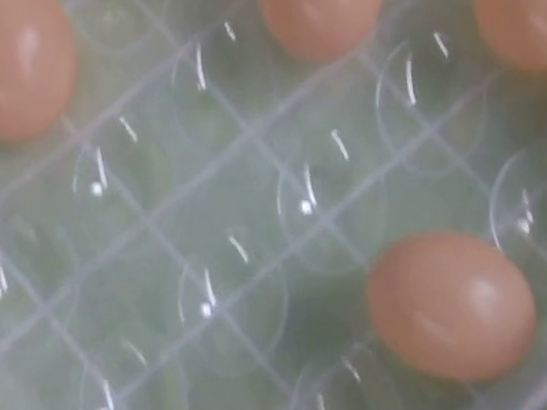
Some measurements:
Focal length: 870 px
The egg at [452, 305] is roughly 2 inches across.
